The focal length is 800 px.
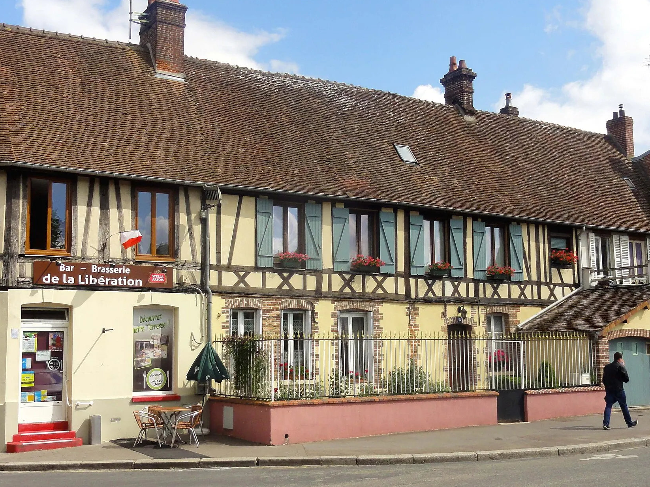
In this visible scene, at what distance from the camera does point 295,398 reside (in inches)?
584

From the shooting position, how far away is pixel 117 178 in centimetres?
1600

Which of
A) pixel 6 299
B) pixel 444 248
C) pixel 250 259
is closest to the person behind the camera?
pixel 6 299

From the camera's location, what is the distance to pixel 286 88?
865 inches

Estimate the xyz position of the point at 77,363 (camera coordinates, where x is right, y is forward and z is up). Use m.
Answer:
(-4.75, 15.31, -2.31)

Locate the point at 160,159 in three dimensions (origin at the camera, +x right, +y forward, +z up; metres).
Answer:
(-3.46, 16.71, 1.76)

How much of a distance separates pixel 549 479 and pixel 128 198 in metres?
9.81

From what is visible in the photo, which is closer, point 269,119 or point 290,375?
point 290,375

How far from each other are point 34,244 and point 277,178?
5.43 meters

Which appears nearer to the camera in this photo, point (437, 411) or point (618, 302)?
point (437, 411)

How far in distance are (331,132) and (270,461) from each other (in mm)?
10421

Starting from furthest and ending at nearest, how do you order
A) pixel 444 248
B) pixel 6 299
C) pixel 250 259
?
pixel 444 248 → pixel 250 259 → pixel 6 299

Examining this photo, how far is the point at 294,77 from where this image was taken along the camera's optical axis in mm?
22599

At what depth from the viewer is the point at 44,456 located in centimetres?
1364

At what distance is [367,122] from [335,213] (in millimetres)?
4483

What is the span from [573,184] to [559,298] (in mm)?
4220

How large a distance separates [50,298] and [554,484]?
9705 millimetres

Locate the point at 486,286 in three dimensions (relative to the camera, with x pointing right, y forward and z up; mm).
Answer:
(4240, 20967, -1133)

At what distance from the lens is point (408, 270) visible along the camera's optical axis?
19.6 meters

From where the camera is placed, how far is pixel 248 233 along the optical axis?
17442 millimetres

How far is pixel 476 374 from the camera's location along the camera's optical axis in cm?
1733

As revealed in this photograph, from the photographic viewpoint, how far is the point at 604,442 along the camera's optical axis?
14327 millimetres

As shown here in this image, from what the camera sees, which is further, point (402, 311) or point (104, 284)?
point (402, 311)
